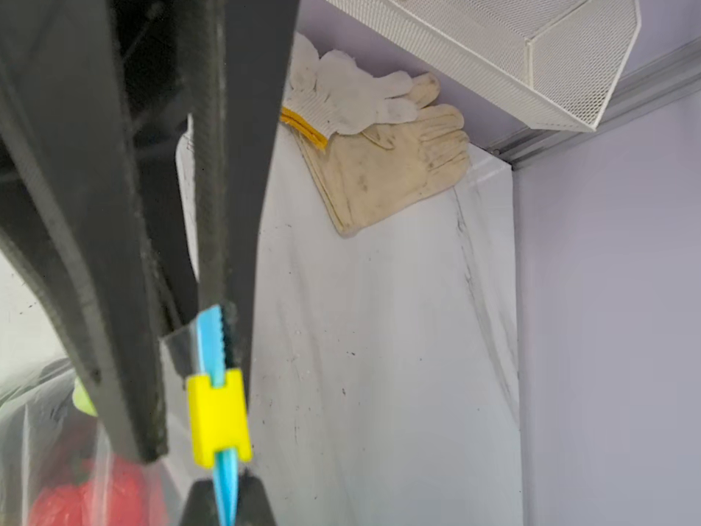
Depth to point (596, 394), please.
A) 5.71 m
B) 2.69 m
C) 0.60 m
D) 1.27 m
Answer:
C
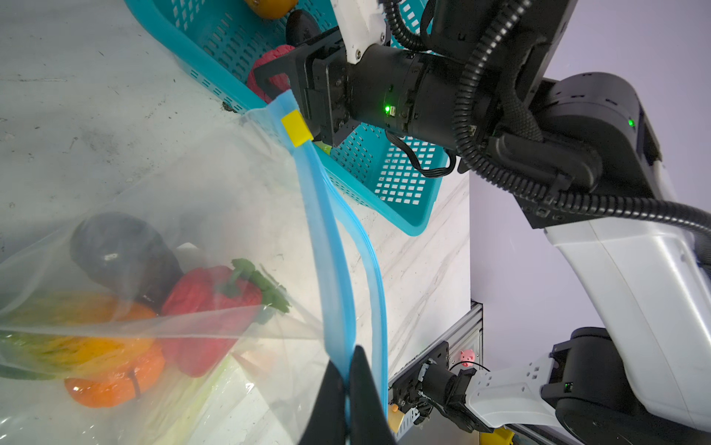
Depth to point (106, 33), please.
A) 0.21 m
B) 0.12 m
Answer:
A
